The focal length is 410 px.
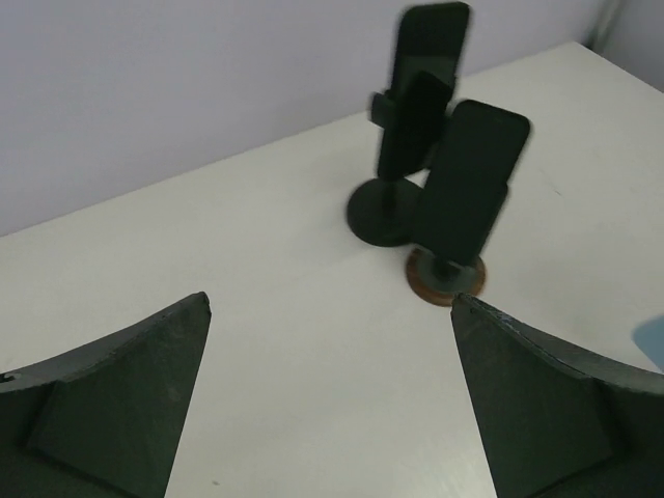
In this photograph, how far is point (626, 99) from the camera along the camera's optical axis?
25.25 inches

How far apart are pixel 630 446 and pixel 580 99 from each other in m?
0.74

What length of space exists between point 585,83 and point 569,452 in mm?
776

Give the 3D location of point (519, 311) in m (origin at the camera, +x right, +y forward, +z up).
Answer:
(0.204, 0.447, -0.062)

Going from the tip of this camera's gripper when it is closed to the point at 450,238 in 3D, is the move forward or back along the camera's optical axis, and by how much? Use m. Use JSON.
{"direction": "forward", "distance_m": 0.256}

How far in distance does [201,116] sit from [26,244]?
11.97 inches

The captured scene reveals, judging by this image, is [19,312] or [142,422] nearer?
[142,422]

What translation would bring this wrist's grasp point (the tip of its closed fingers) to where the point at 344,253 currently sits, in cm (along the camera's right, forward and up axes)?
(1.5, 36.1, 2.0)

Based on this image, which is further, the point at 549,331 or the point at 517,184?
the point at 517,184

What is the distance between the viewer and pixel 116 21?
17.54 inches

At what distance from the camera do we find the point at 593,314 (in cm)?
43.7

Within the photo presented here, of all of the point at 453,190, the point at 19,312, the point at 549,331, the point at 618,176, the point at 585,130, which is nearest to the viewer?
the point at 453,190

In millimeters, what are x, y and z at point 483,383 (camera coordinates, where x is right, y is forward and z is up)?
(44, 119, -37)

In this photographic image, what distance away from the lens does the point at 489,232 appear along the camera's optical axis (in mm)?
393

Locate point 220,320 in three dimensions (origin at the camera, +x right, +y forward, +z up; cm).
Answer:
(-13.2, 47.0, -7.4)

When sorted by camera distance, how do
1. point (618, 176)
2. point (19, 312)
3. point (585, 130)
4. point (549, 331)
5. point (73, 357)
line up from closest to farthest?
point (73, 357), point (549, 331), point (19, 312), point (618, 176), point (585, 130)

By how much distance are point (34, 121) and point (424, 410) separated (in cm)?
55.7

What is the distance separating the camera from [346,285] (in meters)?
0.48

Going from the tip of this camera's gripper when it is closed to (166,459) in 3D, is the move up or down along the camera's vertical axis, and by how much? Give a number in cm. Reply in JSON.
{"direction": "down", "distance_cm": 3.9}

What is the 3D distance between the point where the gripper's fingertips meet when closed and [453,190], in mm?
282

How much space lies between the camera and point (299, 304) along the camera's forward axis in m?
0.47

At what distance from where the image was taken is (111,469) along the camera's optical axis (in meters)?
0.09

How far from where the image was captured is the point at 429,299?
0.46 metres

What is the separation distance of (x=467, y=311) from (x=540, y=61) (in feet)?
2.50

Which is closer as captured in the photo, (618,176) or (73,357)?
(73,357)

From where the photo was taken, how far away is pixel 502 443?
0.347ft

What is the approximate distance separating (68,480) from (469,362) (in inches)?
4.29
